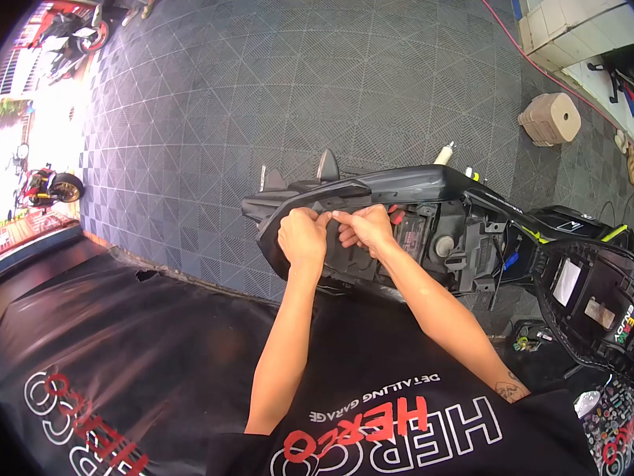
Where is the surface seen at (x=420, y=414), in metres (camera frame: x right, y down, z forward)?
(0.098, 0.176, 0.178)

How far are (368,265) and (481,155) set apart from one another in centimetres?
110.5

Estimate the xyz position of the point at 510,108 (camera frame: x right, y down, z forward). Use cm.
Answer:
(110.8, -76.1, 92.4)

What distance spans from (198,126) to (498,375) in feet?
5.937

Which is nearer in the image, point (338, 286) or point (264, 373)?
point (264, 373)

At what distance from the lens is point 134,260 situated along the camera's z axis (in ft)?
5.880

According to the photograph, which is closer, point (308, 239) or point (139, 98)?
point (308, 239)

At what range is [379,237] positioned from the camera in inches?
15.56

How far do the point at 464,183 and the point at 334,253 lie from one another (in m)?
0.363

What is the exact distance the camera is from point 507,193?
108.7 cm

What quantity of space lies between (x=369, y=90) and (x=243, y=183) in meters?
0.921

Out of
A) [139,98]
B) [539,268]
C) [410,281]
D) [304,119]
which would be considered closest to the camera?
[410,281]

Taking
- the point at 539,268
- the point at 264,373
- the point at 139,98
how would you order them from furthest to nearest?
the point at 139,98, the point at 539,268, the point at 264,373

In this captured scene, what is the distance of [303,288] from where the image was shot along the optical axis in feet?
1.176

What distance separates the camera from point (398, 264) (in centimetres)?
37.5

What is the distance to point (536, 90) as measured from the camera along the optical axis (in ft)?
2.642

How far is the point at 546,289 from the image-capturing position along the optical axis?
45.0 cm

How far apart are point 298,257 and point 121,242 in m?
2.379

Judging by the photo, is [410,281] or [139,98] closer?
[410,281]

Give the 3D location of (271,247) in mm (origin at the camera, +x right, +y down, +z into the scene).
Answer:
(-85, 17, 448)

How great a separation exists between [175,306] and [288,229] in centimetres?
137.8

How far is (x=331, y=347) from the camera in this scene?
15.37 inches

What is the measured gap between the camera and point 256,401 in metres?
0.269
